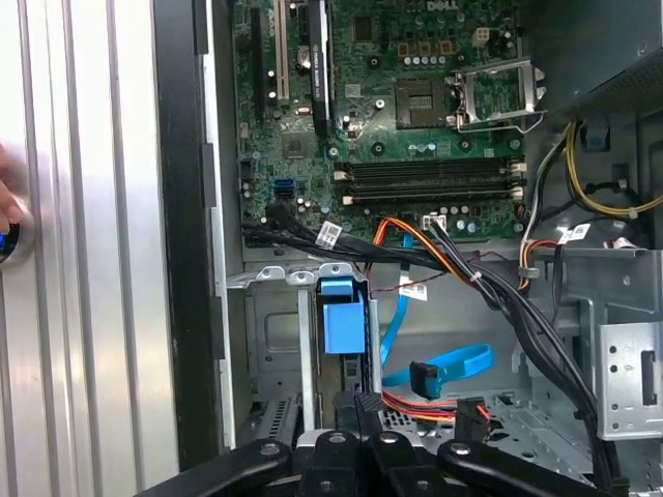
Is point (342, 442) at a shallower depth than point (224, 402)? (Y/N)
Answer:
Y
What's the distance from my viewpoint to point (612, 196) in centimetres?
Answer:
Roughly 36 cm from the viewpoint.
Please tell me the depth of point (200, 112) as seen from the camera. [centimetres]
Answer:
It's roughly 20 cm from the lens.
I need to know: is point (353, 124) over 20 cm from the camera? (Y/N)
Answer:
Y
